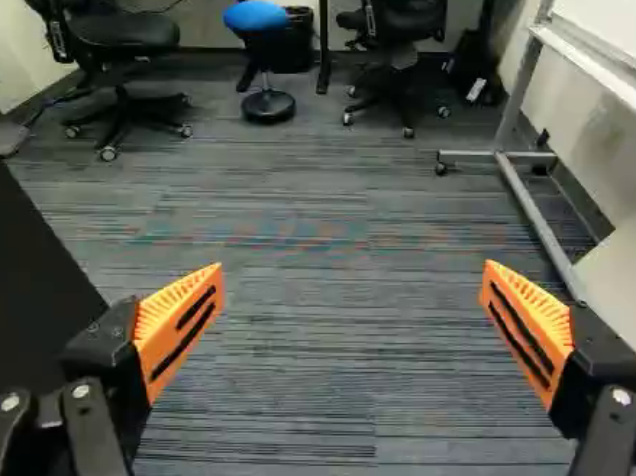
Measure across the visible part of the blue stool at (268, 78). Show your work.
Physical size ≈ 62.3 cm
Opposite edges: (252, 1), (277, 121)
Size in pixels = √((277 - 252)² + (121 - 1)²) = 123 px
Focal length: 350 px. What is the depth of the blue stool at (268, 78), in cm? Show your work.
Depth = focal length × physical size / size in pixels = 350 × 62.3 / 123 = 177.3 cm
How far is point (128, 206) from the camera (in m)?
1.482
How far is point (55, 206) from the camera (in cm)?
147.0
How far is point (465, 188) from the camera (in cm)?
160.0
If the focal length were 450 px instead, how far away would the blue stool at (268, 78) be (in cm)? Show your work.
Depth = focal length × physical size / size in pixels = 450 × 62.3 / 123 = 227.9 cm
